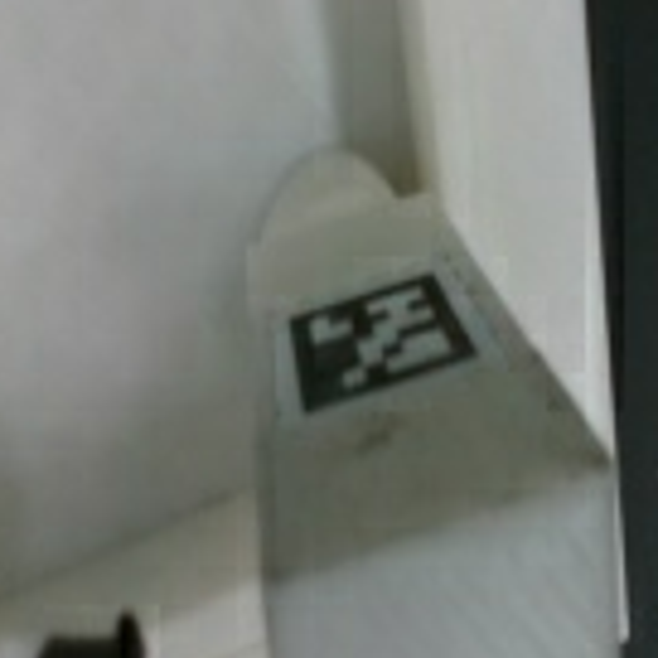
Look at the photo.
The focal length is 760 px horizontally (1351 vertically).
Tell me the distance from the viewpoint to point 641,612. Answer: About 17.7 cm.
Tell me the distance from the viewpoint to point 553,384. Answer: About 7.5 cm.
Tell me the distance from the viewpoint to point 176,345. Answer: About 15.3 cm.
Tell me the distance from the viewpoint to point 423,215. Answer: About 11.7 cm.
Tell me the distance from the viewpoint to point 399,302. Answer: About 9.6 cm.
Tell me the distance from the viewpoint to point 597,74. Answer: About 15.5 cm.
